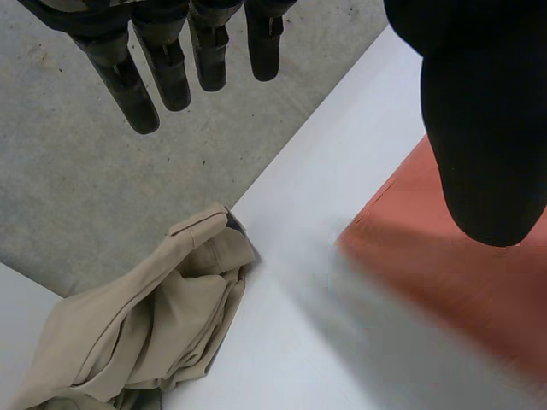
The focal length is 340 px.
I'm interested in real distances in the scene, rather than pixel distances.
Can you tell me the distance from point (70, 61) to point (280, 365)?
0.584m

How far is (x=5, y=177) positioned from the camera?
22.05 inches

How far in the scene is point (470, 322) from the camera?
0.538 ft

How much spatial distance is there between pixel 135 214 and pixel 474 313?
0.589 meters

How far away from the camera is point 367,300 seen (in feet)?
0.740

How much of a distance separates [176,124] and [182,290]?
39.2 cm

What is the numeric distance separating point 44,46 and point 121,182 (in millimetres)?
246

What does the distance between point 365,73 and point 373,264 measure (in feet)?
1.441

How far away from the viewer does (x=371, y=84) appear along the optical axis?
0.512 metres

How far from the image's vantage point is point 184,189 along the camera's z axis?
0.644 m

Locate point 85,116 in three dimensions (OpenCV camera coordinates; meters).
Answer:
(-0.325, -0.158, 0.574)

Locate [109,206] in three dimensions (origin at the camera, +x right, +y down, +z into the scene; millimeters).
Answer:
(-302, -3, 614)

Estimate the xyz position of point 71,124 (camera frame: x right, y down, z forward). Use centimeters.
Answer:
(-34.8, -14.3, 57.1)

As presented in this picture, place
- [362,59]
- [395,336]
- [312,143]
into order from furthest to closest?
1. [362,59]
2. [312,143]
3. [395,336]

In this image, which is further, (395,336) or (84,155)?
(84,155)

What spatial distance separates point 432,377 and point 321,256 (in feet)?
0.491

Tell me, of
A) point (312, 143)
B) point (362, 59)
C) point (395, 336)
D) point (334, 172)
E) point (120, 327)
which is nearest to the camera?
point (395, 336)

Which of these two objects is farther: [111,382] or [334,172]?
[334,172]

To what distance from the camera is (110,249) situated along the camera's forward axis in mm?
630

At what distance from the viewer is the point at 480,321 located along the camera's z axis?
0.161 m

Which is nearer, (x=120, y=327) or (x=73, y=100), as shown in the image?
(x=120, y=327)

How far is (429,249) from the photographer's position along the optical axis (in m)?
0.213

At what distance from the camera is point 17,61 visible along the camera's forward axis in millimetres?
533
